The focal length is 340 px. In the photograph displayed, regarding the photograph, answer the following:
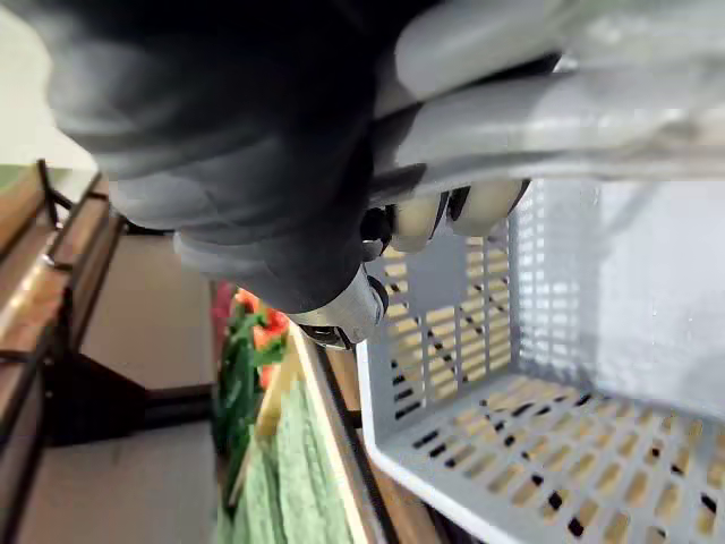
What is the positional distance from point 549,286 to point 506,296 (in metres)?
0.041

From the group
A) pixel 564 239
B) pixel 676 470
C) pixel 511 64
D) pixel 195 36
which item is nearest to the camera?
pixel 195 36

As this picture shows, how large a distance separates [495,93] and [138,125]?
6.2 cm

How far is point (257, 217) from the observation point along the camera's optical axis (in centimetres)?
6.0

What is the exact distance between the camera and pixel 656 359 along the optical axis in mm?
272

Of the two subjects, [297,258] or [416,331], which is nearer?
[297,258]

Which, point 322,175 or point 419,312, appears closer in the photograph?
point 322,175

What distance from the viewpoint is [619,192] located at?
0.908ft

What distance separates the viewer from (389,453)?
0.898ft

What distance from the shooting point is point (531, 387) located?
13.02 inches

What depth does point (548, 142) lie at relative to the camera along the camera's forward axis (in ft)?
0.228

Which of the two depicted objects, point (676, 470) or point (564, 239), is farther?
point (564, 239)

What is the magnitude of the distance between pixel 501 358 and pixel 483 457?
0.414ft

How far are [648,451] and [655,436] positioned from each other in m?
0.018

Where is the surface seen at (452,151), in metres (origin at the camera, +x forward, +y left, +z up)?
(0.071, -0.020, 0.027)

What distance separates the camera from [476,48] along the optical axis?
0.063 m

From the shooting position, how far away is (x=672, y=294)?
0.259 metres

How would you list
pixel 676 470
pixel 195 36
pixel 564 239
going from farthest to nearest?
pixel 564 239
pixel 676 470
pixel 195 36

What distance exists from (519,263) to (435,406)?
167 millimetres

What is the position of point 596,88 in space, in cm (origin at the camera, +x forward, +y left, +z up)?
(6.4, -4.5, 3.6)

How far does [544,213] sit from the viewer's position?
0.325 meters

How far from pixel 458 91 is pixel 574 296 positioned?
0.315 meters

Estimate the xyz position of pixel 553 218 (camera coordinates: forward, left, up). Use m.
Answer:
(0.321, -0.186, 0.061)
